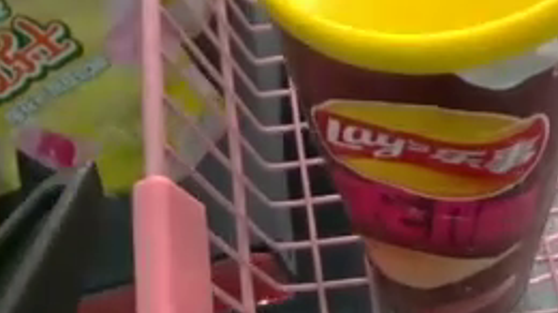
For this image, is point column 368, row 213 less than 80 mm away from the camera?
No.

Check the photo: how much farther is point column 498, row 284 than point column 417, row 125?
Around 88 mm.

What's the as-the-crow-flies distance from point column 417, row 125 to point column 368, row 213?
Around 58 mm.

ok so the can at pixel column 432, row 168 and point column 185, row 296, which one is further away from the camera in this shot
Point column 185, row 296.

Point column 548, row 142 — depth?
Around 146 mm.

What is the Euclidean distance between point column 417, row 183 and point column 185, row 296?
Around 85 mm.

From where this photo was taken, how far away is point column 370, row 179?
Around 162 mm.

